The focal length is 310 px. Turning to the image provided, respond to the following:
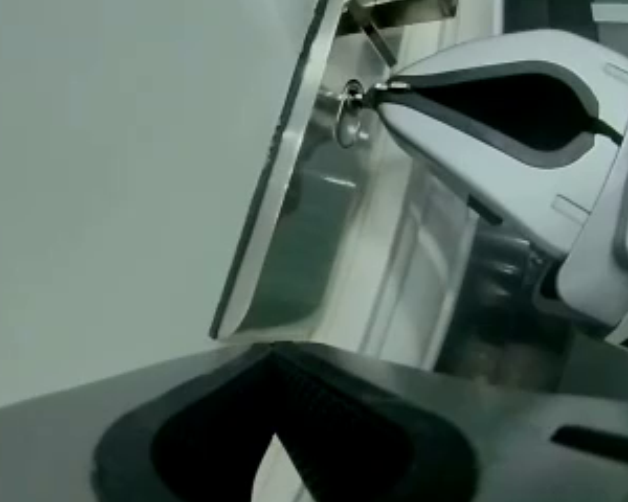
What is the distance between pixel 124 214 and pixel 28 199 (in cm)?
3.2

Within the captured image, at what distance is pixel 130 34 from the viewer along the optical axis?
0.075m

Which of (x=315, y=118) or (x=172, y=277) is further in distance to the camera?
(x=315, y=118)

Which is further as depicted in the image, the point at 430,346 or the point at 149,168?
the point at 430,346

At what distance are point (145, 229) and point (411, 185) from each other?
158 millimetres

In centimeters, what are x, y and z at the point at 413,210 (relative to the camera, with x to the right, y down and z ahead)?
(6.5, -2.5, 20.2)

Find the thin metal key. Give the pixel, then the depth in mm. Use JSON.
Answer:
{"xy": [348, 105], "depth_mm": 154}

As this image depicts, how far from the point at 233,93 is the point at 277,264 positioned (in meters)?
0.079

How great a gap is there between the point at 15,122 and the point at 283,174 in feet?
0.337

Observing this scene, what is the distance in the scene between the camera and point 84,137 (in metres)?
0.077

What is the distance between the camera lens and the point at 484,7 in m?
0.233

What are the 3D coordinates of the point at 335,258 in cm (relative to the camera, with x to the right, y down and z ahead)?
(1.3, 0.4, 18.3)

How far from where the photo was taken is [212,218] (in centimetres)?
12.4

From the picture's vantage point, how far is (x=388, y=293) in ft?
0.667

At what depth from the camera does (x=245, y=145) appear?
0.416ft

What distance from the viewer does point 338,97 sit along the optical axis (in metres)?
0.147

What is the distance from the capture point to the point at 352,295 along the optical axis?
0.198 meters

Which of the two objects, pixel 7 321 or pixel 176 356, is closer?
pixel 7 321
